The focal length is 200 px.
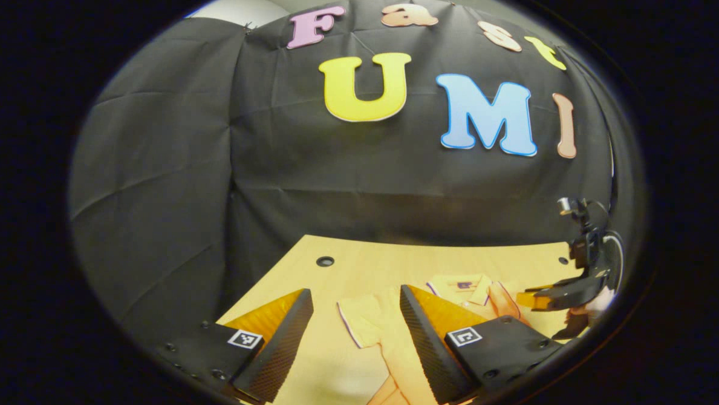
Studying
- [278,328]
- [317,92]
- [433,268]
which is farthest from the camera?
[317,92]

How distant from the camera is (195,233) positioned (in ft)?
2.037

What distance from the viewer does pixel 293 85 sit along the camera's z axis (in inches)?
28.45

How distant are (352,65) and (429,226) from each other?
2.741ft

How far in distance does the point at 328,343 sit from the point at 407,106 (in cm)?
84.4

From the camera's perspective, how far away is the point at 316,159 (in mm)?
747

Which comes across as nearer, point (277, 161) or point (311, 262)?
point (311, 262)

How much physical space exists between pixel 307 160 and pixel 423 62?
70.4cm

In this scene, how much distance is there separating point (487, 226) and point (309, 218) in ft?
2.402

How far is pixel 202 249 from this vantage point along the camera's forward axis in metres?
0.651

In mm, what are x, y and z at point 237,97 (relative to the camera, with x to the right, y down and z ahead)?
(-689, -677, 780)

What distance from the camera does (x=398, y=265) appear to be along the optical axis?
0.581m

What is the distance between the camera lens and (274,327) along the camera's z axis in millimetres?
82

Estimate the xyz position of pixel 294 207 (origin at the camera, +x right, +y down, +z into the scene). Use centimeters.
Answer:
(-28.6, 2.4, 81.1)

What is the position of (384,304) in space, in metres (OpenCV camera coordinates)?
(0.065, 0.290, 0.422)

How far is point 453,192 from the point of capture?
0.638 metres

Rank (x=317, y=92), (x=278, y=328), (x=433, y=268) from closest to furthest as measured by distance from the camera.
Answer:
(x=278, y=328) → (x=433, y=268) → (x=317, y=92)

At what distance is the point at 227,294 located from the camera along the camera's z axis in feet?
2.453

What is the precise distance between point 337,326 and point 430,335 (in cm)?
38.0

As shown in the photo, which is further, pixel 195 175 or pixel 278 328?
pixel 195 175

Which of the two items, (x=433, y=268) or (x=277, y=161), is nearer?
(x=433, y=268)

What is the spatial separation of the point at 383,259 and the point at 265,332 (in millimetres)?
574

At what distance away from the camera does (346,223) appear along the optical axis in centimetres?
76.6
